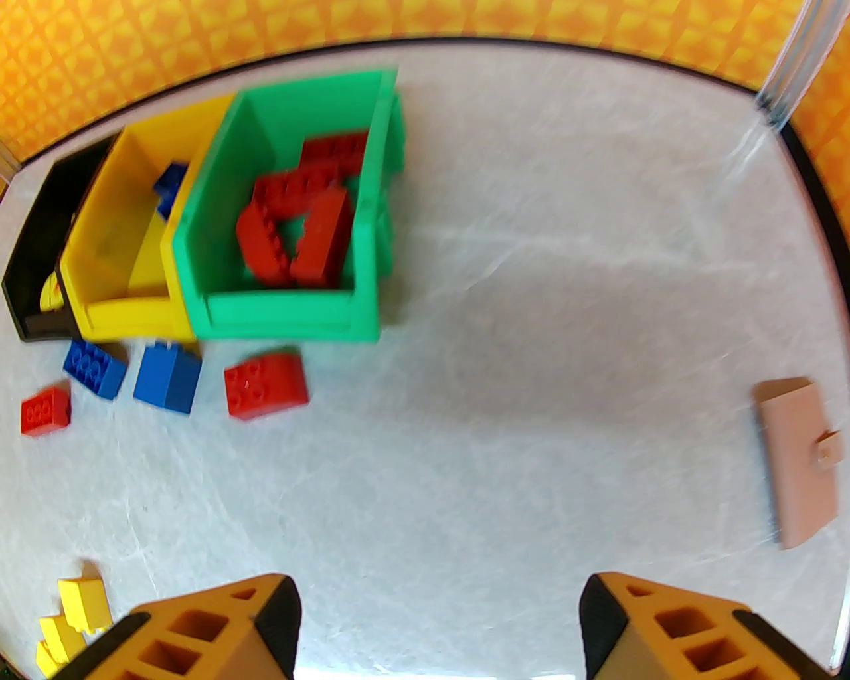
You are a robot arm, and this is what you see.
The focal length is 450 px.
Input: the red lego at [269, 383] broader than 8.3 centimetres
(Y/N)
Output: N.
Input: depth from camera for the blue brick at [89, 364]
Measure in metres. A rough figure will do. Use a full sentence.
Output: Measured from the camera, the blue brick at [89, 364] is 0.26 metres away.
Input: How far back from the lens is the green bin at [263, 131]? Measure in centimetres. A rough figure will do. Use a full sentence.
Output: In camera coordinates, the green bin at [263, 131] has a depth of 29 centimetres.
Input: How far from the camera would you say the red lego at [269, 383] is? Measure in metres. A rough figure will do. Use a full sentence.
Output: Relative to the camera, the red lego at [269, 383] sits at a depth of 0.25 metres.
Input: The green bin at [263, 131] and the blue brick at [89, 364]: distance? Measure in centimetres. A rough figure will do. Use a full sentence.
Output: The Euclidean distance from the green bin at [263, 131] to the blue brick at [89, 364] measures 22 centimetres.
